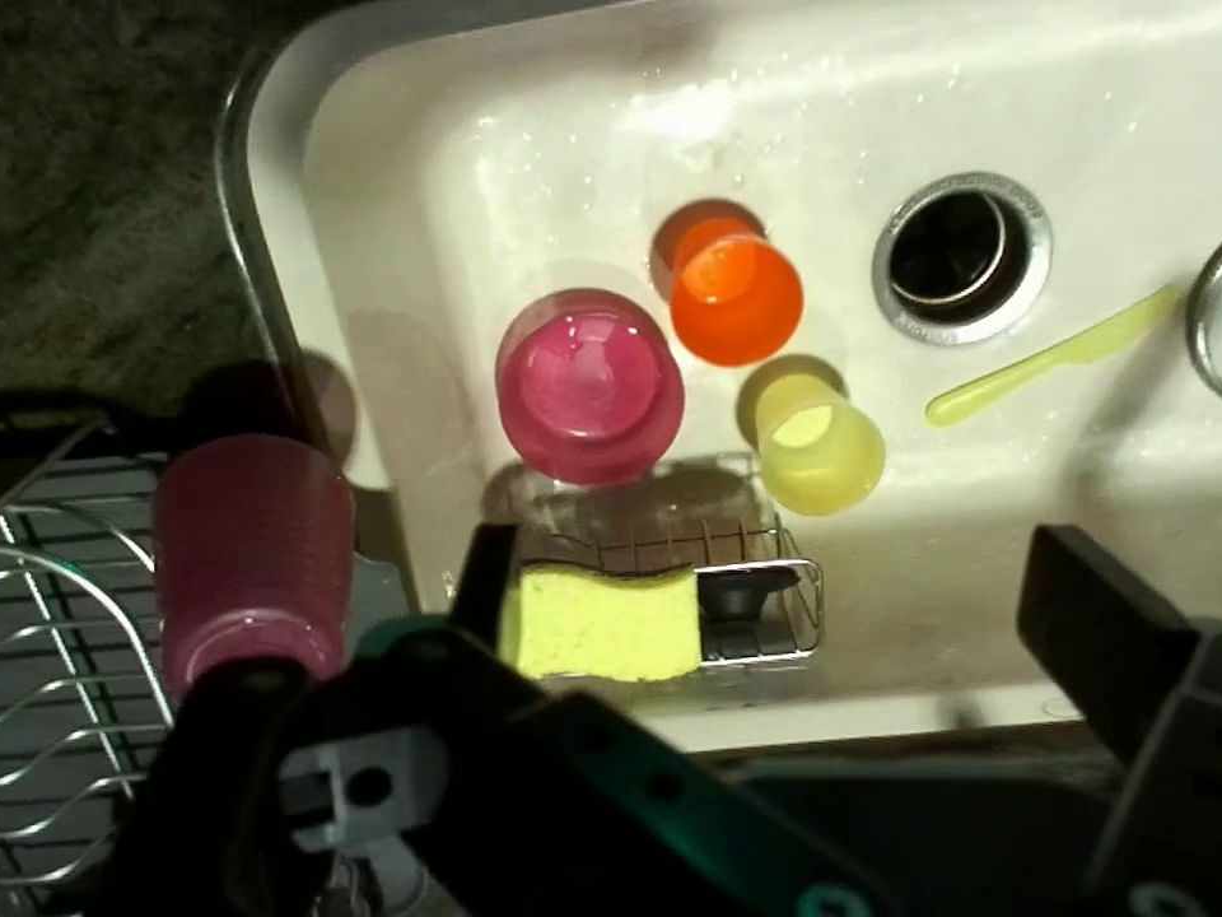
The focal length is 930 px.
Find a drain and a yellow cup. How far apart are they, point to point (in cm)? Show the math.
Drain: pixel (966, 243), depth ≈ 61.2 cm
Yellow cup: pixel (819, 441), depth ≈ 59.3 cm
Difference across the image ≈ 16.5 cm
Depth difference = 61.2 − 59.3 = 1.9 cm
Straight-line distance = √(difference across the image² + depth difference²) = √(16.5² + 1.9²) = 16.6 cm
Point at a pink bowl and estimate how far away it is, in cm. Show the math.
Location: (587, 373)
Edges: (575, 289), (604, 483)
Span in pixels = √((604 − 575)² + (483 − 289)²) = 196 px
True span ≈ 13.1 cm
Distance = focal length × true span / span in pixels = 930 × 13.1 / 196 = 62.2 cm
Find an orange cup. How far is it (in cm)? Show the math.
Location: (733, 291)
Edges: (671, 291), (802, 291)
Span in pixels = 802 − 671 = 131 px
True span ≈ 7.5 cm
Distance = focal length × true span / span in pixels = 930 × 7.5 / 131 = 53.2 cm
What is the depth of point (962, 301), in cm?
63.0
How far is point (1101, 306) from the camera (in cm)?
61.1
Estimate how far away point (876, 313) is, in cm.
61.7
